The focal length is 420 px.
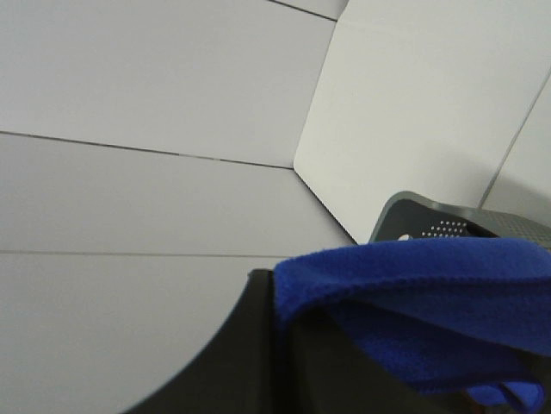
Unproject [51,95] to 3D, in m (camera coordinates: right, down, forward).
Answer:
(-0.467, -0.194, 0.900)

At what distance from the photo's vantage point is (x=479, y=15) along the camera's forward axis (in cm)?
67.8

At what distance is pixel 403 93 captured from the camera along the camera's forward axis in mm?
817

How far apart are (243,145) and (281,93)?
0.165 meters

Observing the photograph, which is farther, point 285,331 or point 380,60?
point 380,60

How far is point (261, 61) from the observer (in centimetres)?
102.7

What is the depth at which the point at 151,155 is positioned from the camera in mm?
1028

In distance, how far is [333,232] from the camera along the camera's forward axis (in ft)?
3.059

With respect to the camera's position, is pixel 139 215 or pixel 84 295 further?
pixel 139 215

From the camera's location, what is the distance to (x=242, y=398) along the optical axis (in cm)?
6.2

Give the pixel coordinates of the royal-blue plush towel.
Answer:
[414,293]

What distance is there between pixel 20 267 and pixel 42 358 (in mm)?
164

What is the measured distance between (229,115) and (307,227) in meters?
0.350

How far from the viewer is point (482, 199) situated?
639mm

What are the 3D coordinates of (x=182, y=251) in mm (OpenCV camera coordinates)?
(-155, 107, 722)

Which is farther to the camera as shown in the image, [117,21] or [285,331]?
[117,21]

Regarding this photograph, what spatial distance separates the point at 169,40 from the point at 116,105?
18.5 centimetres

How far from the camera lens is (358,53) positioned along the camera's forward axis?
0.963 meters
